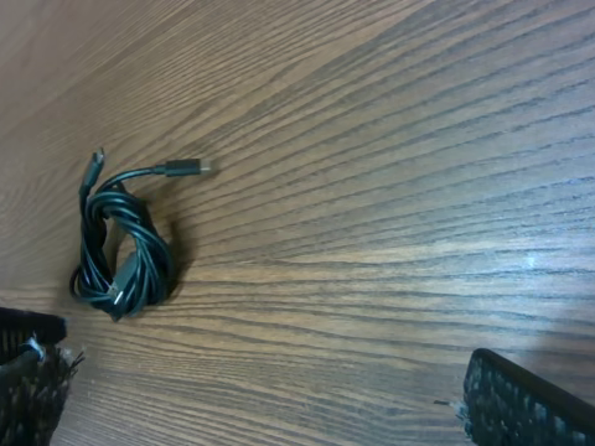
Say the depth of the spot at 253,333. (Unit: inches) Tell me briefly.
Roughly 9.2 inches from the viewpoint.
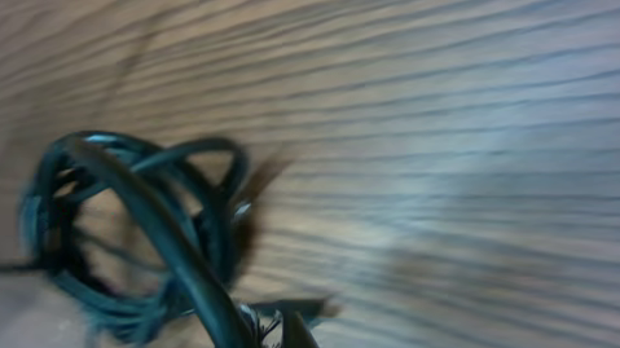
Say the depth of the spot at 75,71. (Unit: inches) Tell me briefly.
Roughly 10.1 inches from the viewpoint.
